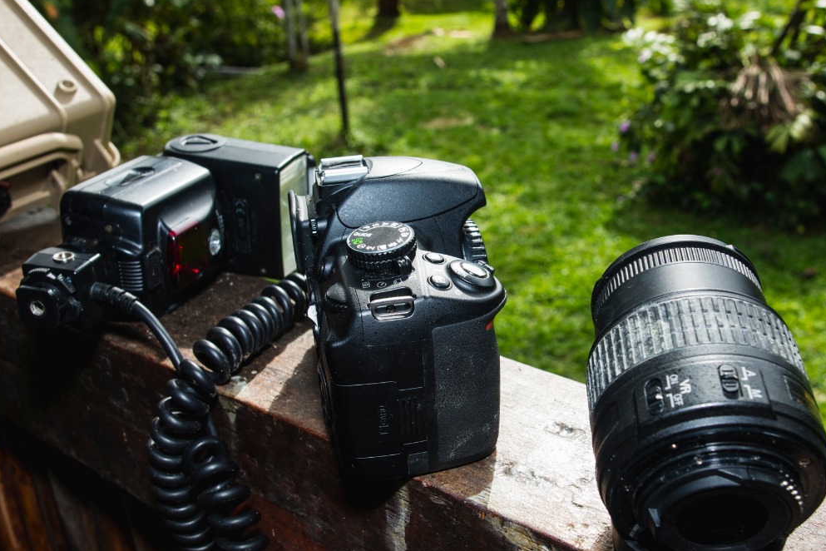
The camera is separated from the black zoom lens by 297 millimetres.
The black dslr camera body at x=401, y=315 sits 344 millimetres from the camera.
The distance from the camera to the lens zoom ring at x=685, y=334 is 323 millimetres.
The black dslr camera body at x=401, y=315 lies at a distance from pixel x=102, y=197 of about 186 millimetres.
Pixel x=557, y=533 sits 343 millimetres from the camera.
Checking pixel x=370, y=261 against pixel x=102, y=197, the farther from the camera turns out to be pixel x=102, y=197.
